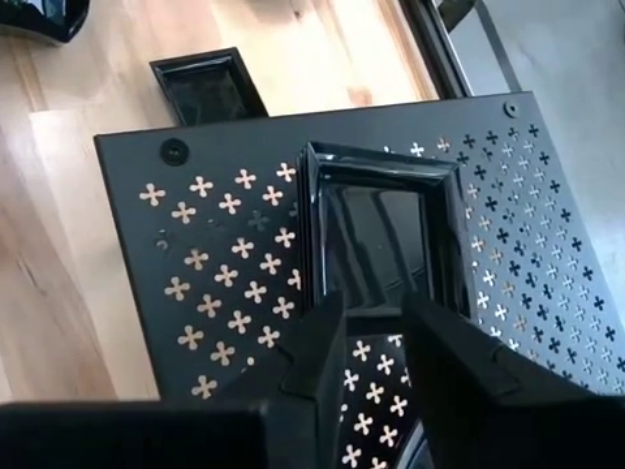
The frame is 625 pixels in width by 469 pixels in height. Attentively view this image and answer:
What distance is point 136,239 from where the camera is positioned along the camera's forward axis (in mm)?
135

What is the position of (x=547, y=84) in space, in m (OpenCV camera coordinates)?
(1.050, -0.672, 1.808)

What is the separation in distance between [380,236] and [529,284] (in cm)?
9.0

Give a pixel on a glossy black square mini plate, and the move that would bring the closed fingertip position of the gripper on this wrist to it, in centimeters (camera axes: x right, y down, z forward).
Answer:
(376, 241), offset (0.5, -1.6, 4.0)

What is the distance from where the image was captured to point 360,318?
0.448 ft

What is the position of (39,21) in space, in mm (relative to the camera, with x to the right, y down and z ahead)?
(-156, -122, 249)

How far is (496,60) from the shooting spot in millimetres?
1714

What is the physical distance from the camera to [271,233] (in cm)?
15.0

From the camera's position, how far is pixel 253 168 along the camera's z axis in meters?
0.153

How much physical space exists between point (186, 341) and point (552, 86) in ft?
7.024

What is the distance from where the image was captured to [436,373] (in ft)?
0.254

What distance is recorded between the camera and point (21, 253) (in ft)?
0.795

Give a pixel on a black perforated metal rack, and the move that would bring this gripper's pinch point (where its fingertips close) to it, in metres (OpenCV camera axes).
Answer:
(539,287), offset (0.089, 0.006, 0.083)

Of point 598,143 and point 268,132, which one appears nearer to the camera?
point 268,132

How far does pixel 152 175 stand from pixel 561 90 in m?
2.166

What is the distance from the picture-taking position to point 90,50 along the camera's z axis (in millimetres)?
280

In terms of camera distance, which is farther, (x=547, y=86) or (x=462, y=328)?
(x=547, y=86)

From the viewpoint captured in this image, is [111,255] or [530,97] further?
[111,255]

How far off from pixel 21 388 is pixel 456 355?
0.803 ft
